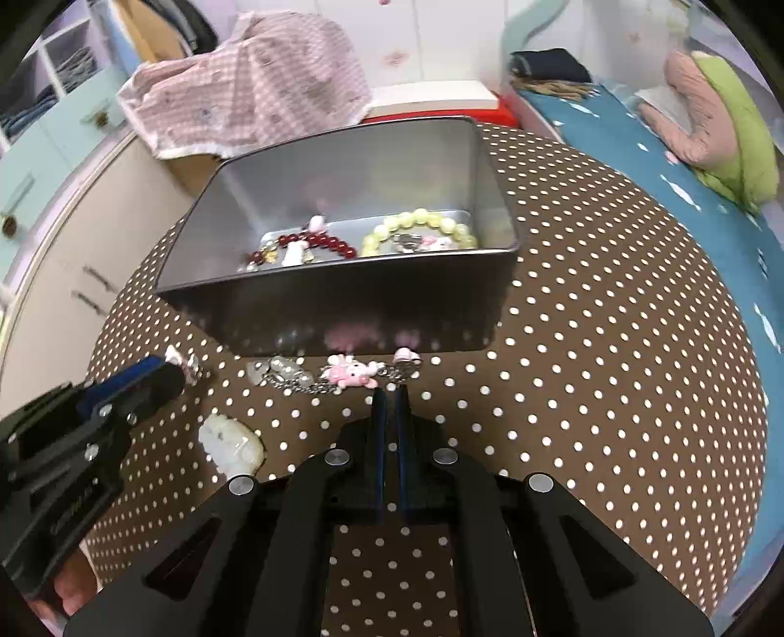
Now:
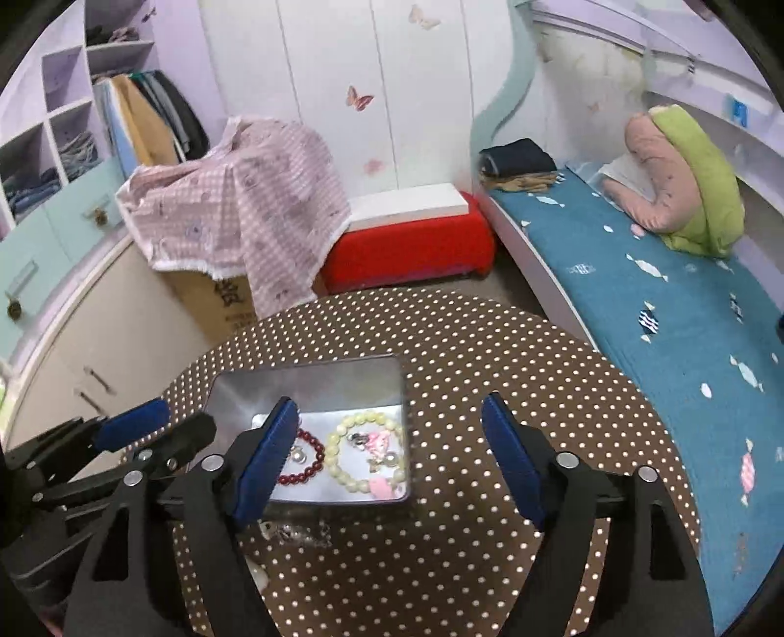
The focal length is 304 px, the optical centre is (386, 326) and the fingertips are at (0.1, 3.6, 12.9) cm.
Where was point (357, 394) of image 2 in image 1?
[406, 192]
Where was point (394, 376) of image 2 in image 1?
[463, 150]
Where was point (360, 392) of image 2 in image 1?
[410, 187]
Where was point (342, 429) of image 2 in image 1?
[383, 232]
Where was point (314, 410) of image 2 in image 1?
[346, 218]
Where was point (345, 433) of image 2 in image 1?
[387, 237]
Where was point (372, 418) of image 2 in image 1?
[423, 219]
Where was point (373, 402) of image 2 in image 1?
[425, 198]
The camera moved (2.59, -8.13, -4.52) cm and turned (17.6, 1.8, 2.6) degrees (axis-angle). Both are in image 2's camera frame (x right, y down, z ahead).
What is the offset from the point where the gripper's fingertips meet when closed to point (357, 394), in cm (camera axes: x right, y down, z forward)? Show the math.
Match in image 1: (406, 192)
Lens distortion: too large to triangulate
Depth ~ 22.4 cm
Right of the camera ~ -2.2 cm
Down from the camera ~ 5.2 cm
From the fingertips = (right, down, depth) - fingertips = (-2.2, 5.2, 22.4) - (0.1, 3.6, 12.9) = (-2.3, 1.6, 9.5) cm
Would closing now pinch that exact spot? no
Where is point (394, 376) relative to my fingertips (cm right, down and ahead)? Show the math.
Match in image 1: (463, 150)
Lens distortion: too large to triangulate
Depth ~ 20.7 cm
Right of the camera = (x - centre x) * depth / focal length = (394 - 386) * 20.7 / 304 = 0.5 cm
Down from the camera = (y - centre y) * depth / focal length = (376 - 326) * 20.7 / 304 = 3.4 cm
From the fingertips = (right, down, depth) - fingertips = (0.5, 3.4, 20.7) - (0.1, 3.6, 12.9) = (0.4, -0.2, 7.8) cm
Would closing now pinch that exact spot? no
